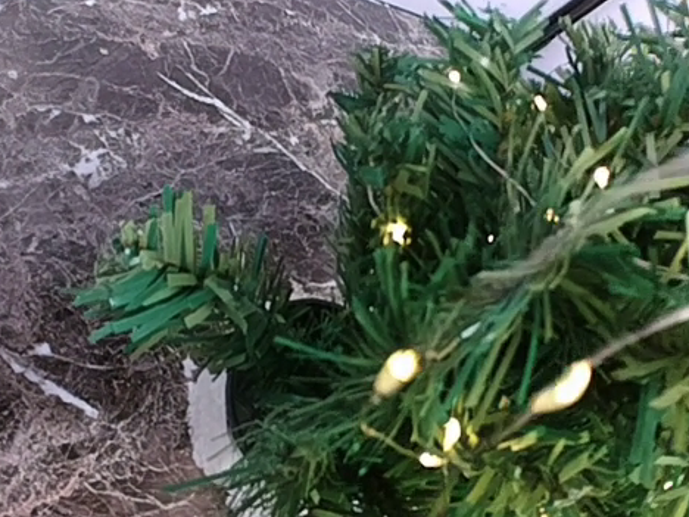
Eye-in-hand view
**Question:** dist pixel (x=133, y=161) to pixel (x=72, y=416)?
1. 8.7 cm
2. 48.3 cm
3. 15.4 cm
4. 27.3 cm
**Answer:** 3

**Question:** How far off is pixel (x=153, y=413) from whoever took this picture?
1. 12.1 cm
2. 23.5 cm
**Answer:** 2

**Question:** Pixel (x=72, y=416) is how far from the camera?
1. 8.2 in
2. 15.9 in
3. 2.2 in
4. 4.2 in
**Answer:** 1

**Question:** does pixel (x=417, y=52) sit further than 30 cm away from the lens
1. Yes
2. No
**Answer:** 1

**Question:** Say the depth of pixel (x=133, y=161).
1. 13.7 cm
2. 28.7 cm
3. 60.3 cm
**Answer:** 2

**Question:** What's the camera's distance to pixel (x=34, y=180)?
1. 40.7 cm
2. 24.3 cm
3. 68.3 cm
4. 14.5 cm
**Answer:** 2

